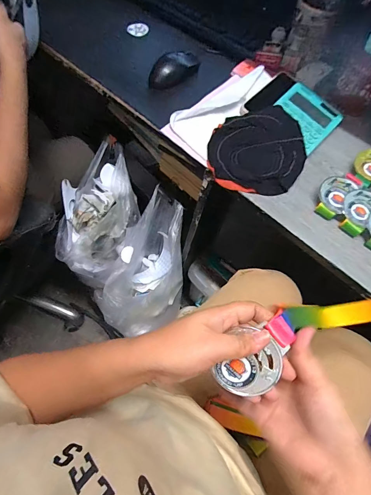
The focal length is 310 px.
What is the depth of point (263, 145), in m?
0.479
